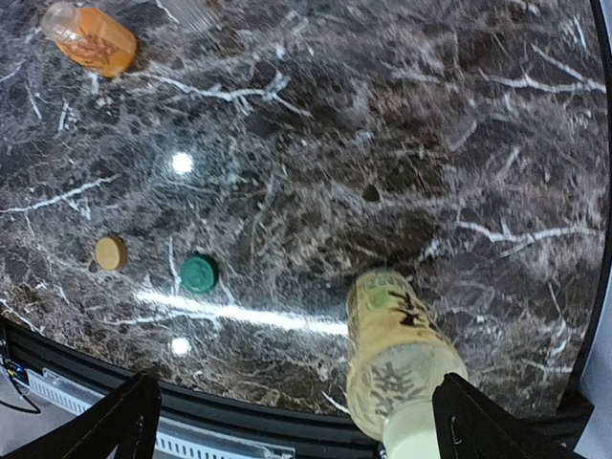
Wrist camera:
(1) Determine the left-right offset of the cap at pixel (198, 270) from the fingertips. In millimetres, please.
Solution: left by 99 millimeters
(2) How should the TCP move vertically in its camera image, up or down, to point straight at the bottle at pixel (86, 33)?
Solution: up
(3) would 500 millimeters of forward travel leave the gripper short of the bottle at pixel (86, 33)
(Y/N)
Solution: N
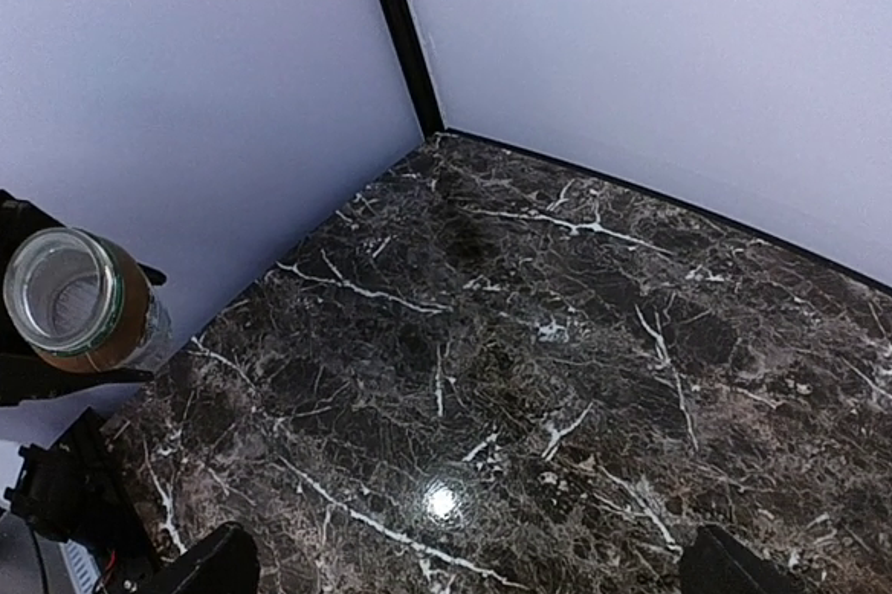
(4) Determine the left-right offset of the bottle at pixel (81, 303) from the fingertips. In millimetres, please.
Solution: left by 122 millimeters
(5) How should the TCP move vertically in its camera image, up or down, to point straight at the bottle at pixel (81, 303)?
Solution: up
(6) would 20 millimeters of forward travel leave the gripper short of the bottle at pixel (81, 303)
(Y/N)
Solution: Y
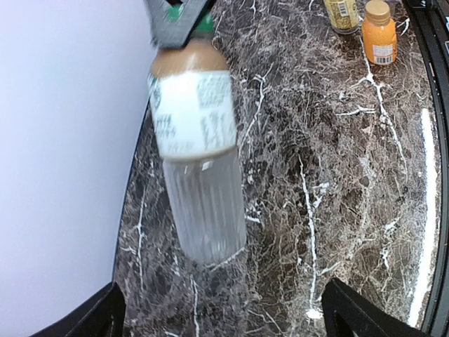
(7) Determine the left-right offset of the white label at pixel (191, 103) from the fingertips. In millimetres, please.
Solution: left by 18 millimeters
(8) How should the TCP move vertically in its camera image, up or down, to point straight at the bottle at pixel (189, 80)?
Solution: up
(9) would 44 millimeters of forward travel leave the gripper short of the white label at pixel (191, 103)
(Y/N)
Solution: Y
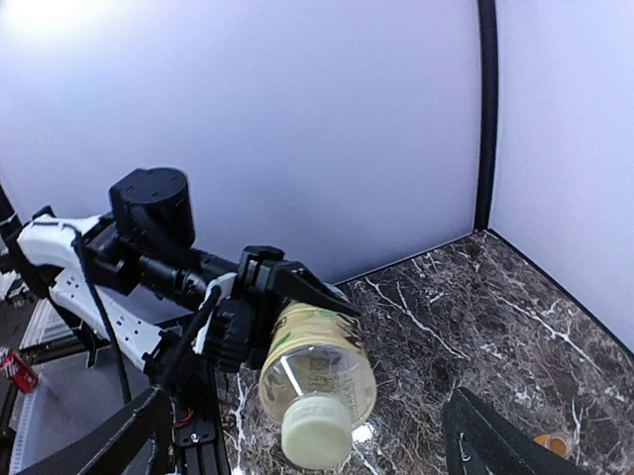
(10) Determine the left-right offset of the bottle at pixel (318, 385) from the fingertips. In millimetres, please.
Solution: right by 5 millimeters
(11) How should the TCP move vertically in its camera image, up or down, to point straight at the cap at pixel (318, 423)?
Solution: down
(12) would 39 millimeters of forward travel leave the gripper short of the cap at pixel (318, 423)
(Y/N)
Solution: N
